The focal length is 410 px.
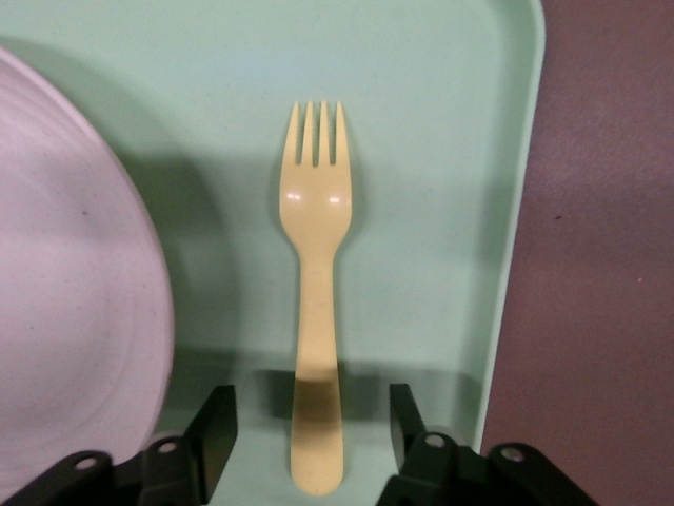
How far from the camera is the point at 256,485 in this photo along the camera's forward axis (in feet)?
0.568

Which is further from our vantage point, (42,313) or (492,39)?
(42,313)

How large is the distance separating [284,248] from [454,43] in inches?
3.68

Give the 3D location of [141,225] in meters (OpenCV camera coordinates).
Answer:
(-0.073, -0.011, 0.149)

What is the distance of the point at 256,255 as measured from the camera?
15.5cm

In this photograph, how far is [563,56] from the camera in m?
0.142

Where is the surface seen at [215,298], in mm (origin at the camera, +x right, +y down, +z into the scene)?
(-49, 17, 159)

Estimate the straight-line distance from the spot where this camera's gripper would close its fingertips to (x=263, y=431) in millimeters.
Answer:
25

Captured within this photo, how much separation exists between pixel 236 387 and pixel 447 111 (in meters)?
0.134

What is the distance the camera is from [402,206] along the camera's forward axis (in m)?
0.150

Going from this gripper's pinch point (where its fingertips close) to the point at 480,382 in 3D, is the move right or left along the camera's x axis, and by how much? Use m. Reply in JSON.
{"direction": "right", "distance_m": 0.066}

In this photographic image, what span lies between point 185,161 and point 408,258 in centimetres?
9.0

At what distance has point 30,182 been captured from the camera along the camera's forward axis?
148 mm

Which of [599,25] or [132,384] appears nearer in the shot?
[599,25]

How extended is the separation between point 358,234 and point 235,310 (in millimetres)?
57

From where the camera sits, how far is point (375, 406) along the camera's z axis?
0.165m

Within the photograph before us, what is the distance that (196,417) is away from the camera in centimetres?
13.1

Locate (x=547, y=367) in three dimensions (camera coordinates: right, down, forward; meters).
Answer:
(0.084, 0.046, 0.164)

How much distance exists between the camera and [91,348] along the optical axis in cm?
16.2

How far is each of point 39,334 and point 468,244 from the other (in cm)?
17.1

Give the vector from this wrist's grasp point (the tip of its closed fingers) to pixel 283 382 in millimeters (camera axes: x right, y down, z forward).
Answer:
(-12, -8, 1)

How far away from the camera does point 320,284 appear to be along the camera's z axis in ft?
0.482

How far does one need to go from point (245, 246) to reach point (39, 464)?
0.127m

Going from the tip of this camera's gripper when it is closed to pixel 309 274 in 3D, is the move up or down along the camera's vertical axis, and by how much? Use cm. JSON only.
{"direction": "up", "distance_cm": 5.3}
